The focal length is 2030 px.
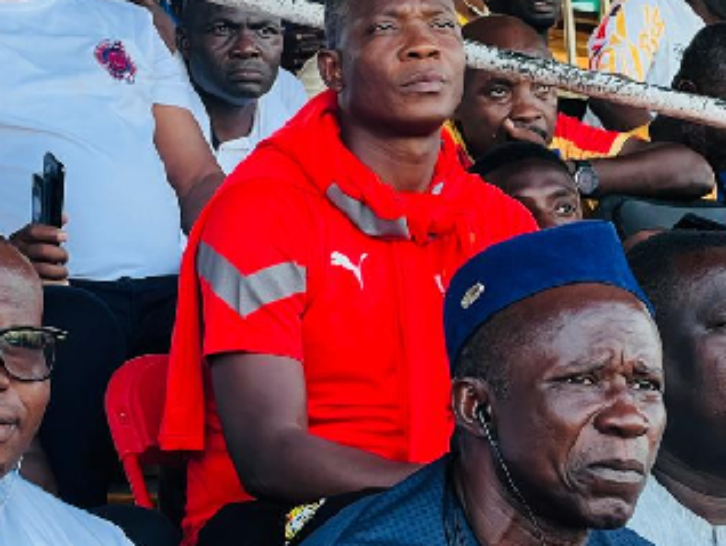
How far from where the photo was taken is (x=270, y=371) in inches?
141

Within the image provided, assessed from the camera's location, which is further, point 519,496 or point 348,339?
point 348,339

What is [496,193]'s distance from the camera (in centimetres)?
417

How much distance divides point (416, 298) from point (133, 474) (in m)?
0.62

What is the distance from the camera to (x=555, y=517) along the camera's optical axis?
2882 mm

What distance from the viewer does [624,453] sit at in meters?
2.88

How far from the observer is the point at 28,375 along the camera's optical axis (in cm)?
296

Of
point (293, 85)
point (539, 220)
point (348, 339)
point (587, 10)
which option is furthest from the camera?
point (587, 10)

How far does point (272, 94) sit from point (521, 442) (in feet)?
10.7

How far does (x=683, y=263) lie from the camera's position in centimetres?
373

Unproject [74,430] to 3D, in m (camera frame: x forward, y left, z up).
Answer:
(3.86, 0.55, -0.30)

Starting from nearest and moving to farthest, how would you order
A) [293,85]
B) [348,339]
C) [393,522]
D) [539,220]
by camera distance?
[393,522]
[348,339]
[539,220]
[293,85]

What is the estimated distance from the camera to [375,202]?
384cm

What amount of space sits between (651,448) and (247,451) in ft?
2.83

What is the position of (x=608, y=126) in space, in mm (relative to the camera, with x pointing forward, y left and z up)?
(6636, -794, 474)

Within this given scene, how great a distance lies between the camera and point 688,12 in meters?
7.09

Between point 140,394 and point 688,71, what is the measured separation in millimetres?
2865

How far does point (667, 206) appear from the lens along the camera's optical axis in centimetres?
552

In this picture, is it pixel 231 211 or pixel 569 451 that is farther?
pixel 231 211

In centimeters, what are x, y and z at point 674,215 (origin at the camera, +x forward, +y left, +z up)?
(545, -83, 15)

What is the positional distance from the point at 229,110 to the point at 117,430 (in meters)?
2.09

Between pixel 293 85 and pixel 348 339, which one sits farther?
pixel 293 85

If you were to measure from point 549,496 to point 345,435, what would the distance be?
0.88 meters
